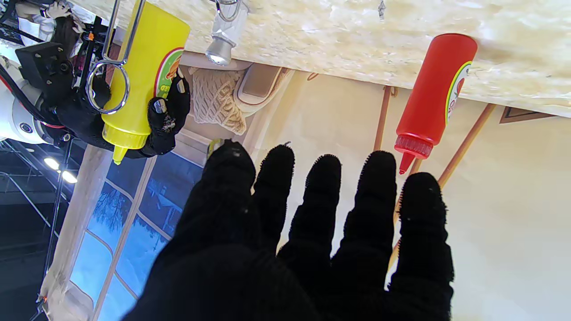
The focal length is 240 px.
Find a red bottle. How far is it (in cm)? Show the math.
Location: (431, 98)
Edge pixels: (402, 174), (458, 34)
Span in pixels = √((458 − 402)² + (174 − 34)²) = 151 px
Actual span ≈ 15.8 cm
Depth = focal length × actual span / span in pixels = 240 × 15.8 / 151 = 25.1 cm
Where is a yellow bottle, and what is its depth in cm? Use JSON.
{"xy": [142, 75], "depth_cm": 21.8}
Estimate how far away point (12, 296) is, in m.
1.883
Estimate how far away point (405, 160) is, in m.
0.283
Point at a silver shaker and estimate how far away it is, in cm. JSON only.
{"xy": [225, 34], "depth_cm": 33.9}
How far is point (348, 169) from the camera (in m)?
0.509
